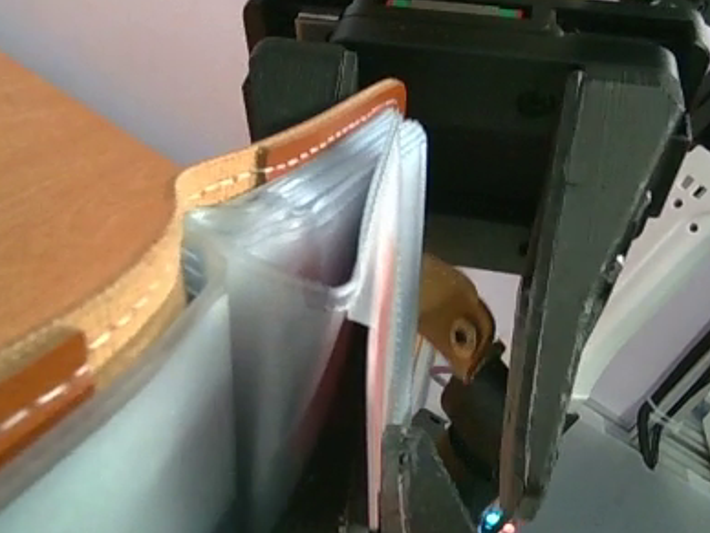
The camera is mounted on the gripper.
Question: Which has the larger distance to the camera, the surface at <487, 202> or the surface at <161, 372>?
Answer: That's the surface at <487, 202>.

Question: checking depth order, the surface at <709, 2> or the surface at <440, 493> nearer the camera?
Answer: The surface at <440, 493> is closest.

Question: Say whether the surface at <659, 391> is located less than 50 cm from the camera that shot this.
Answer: no

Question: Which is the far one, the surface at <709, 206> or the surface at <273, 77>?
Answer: The surface at <709, 206> is the more distant one.

